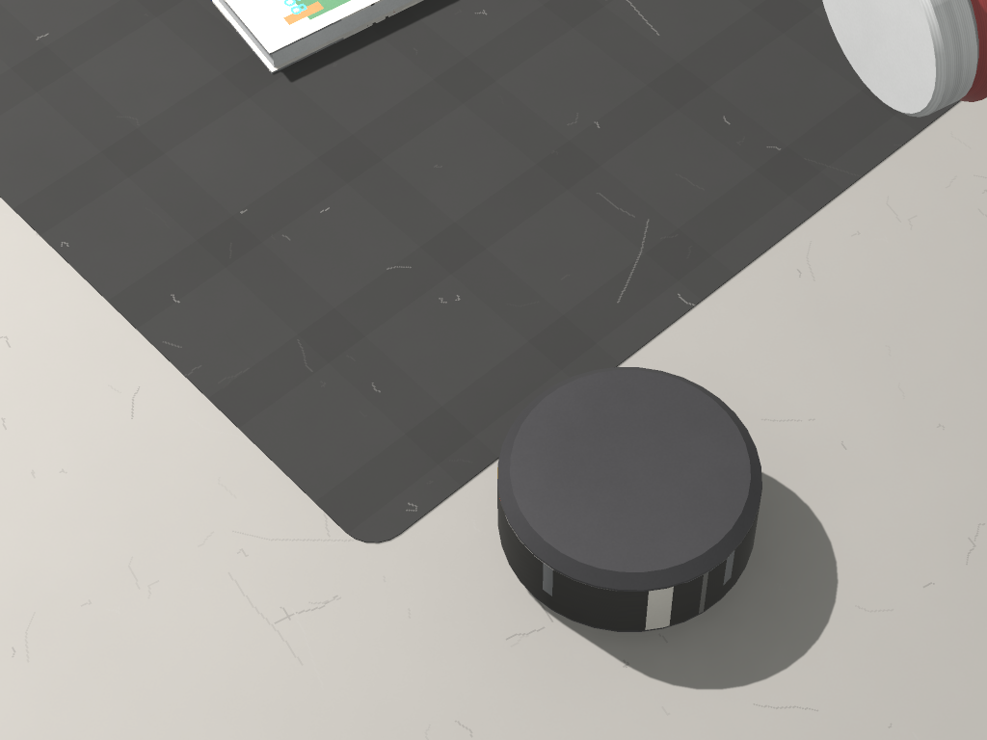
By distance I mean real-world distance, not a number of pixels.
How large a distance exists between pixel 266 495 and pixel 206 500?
2.0 centimetres

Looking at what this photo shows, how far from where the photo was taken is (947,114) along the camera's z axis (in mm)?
879

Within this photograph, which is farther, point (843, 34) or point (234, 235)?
point (234, 235)

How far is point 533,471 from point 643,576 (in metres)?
0.051

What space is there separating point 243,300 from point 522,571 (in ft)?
0.508

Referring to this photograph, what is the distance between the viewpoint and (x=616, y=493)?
742 millimetres

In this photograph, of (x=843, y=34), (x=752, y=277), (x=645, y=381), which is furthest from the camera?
(x=752, y=277)

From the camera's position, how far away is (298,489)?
2.577 ft

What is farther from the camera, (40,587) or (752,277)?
(752,277)

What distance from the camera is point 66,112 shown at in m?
0.883

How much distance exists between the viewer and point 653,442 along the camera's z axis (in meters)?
0.753

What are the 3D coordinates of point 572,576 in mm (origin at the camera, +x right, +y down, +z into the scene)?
(24, 64, 729)

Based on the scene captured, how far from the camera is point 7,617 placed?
2.488 feet

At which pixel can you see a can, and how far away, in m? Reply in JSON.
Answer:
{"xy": [627, 498], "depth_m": 0.741}

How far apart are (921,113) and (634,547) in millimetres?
160

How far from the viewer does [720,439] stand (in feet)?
2.472

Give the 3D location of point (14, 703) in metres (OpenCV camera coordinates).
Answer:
(-0.151, 0.106, 0.740)

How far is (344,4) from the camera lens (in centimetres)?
89.8
